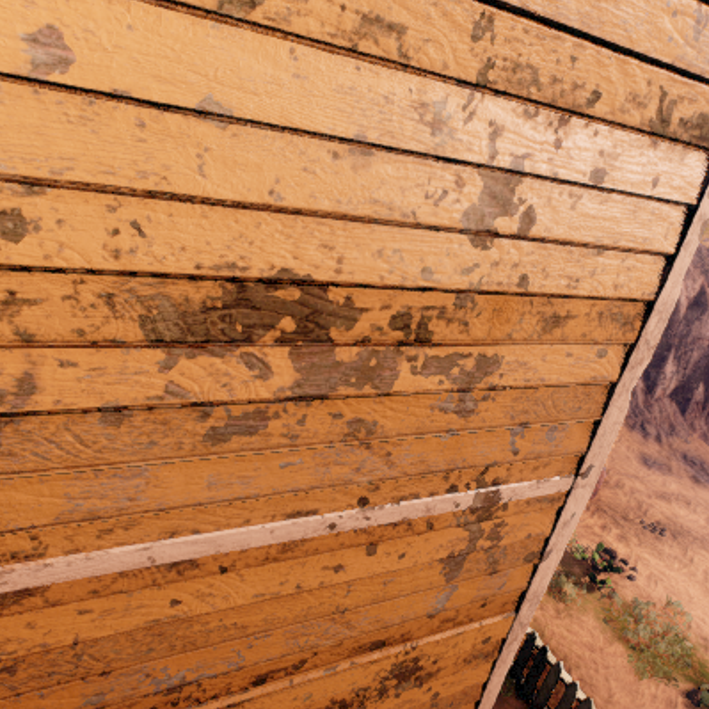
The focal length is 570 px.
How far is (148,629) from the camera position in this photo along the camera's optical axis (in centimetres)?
224

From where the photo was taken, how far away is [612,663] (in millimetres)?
7751

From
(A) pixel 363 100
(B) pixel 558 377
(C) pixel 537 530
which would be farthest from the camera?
(C) pixel 537 530

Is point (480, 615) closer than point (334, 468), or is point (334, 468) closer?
point (334, 468)

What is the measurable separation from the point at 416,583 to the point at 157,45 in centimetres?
245

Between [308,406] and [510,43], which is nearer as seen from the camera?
[510,43]

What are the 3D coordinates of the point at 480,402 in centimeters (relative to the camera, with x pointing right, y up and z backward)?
(55, -22, -240)

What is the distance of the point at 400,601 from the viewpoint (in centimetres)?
283

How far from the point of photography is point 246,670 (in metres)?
2.59

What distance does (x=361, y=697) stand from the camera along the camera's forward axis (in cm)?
308

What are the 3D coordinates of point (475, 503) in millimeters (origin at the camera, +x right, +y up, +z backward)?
(596, -736, -2676)

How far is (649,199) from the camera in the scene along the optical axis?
2.27 metres

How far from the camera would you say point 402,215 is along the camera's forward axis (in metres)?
1.86

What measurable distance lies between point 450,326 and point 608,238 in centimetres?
76

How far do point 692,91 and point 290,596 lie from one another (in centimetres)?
260

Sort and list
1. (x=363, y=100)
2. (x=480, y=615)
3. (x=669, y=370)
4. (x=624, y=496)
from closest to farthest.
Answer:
(x=363, y=100) < (x=480, y=615) < (x=624, y=496) < (x=669, y=370)

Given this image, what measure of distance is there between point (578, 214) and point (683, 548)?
1110 cm

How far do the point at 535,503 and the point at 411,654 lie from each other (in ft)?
3.69

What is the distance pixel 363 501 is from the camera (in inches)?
93.8

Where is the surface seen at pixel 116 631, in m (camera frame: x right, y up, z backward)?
(-0.89, -1.06, -2.15)

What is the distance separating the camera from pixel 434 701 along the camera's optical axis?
11.4 feet

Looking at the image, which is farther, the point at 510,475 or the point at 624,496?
the point at 624,496

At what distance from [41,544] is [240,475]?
0.65m
